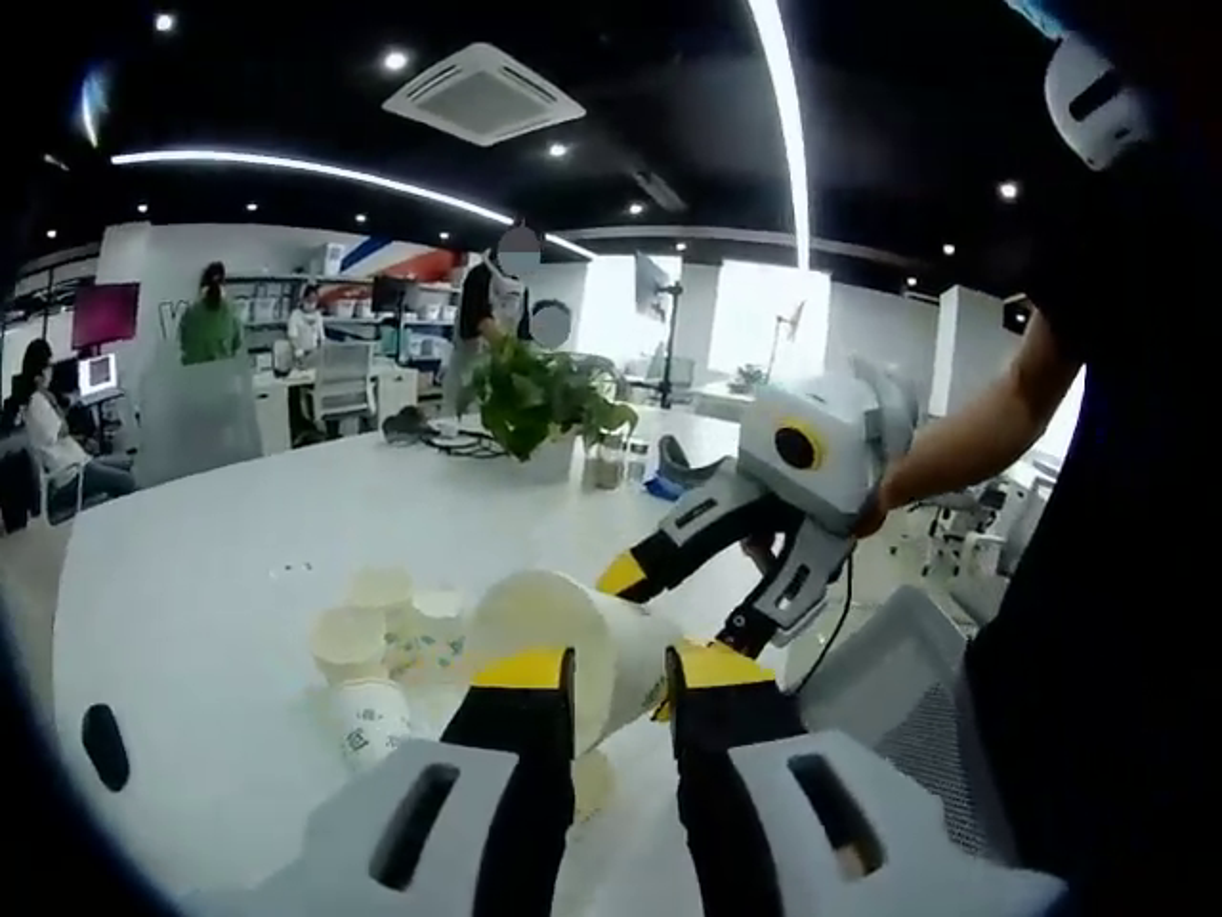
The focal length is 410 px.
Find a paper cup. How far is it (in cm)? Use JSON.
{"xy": [350, 635], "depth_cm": 24.7}
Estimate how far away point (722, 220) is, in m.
4.49
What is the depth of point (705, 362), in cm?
564.5
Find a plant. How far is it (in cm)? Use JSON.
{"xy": [537, 396], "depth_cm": 77.8}
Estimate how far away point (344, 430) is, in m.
2.51
